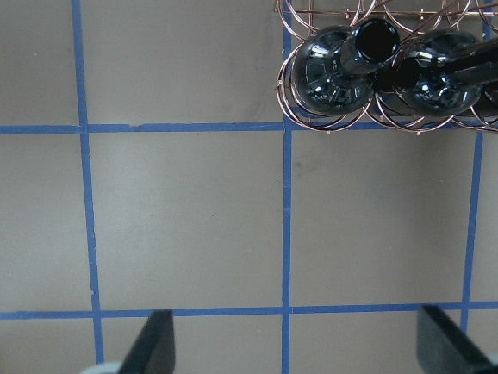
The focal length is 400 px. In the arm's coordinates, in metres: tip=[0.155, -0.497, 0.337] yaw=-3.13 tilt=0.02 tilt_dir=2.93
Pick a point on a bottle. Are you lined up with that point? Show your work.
Bottle: at (336, 61)
Going straight down, the gripper lands at: (268, 189)
Gap right in the image: about 0.044 m
Gap up in the image: about 0.122 m
Image right, in the arm's axes = (cos(yaw), sin(yaw)) = (cos(-3.13), sin(-3.13)) = (-1.000, -0.012)
Image up, in the arm's axes = (-sin(yaw), cos(yaw)) = (0.012, -1.000)
Move = gap right * image right + gap up * image up = 0.044 * (-1.000, -0.012) + 0.122 * (0.012, -1.000) = (-0.043, -0.123) m
Goal = tip + move = (0.155, -0.497) + (-0.043, -0.123) = (0.112, -0.620) m
Length of the move = sqrt((-0.043)^2 + (-0.123)^2) = 0.130 m
Lined up (within 0.02 m)? 0.130 >= 0.02, so no
